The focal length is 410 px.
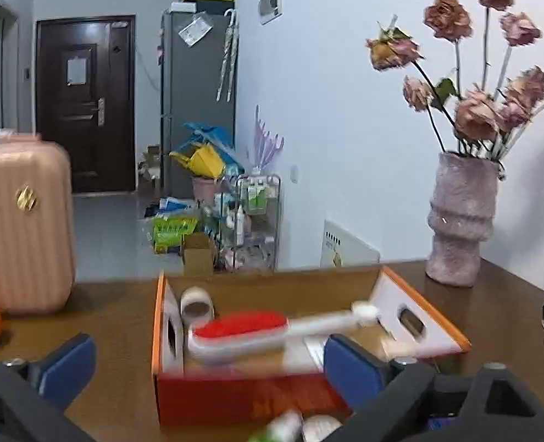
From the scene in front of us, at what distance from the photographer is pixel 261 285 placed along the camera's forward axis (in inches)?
22.28

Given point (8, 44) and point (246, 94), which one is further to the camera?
point (8, 44)

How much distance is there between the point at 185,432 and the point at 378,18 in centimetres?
135.4

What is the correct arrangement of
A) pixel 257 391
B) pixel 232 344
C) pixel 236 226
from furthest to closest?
1. pixel 236 226
2. pixel 232 344
3. pixel 257 391

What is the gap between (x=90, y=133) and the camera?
434.2 centimetres

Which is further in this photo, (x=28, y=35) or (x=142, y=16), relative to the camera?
(x=142, y=16)

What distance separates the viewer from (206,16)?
284.2 cm

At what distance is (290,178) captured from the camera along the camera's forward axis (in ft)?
7.012

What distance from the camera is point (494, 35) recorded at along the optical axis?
2.633ft

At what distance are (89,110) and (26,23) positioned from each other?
4.271 ft

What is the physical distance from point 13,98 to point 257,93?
2573 mm

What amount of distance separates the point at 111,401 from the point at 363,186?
125.0 cm

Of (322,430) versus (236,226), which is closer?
(322,430)

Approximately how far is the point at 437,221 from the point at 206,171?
6.999 feet

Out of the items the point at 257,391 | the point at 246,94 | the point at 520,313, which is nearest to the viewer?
the point at 257,391

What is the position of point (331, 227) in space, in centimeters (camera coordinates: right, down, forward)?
(24.6, 2.5, 168.5)

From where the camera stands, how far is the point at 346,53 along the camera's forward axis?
1.505 metres

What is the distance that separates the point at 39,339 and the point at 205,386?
27.2cm

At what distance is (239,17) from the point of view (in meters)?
2.810

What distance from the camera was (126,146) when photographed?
178.66 inches

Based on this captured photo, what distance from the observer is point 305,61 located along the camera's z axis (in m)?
1.869

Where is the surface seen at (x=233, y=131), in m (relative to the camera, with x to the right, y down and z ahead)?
(-0.286, -0.697, 3.134)

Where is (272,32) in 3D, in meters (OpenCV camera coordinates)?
(0.033, -1.102, 2.241)
